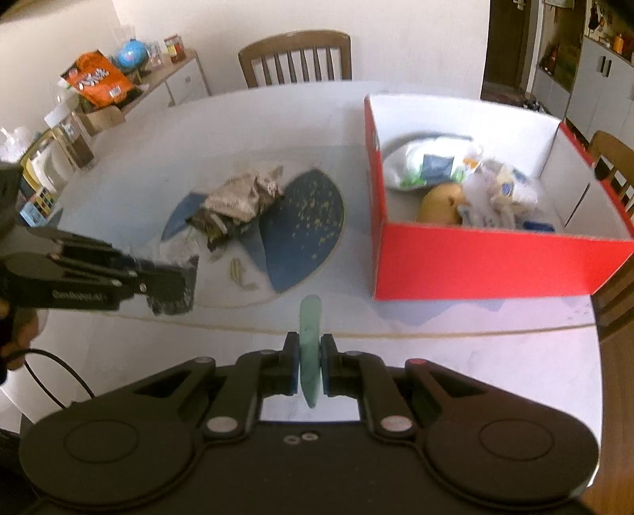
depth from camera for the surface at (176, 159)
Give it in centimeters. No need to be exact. 45 centimeters
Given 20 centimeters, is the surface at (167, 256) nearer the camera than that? no
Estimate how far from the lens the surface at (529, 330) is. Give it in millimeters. 216 millimeters
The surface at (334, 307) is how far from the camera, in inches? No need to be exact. 10 inches
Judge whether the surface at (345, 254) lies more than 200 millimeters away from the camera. yes
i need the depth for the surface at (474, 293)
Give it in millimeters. 234 millimeters
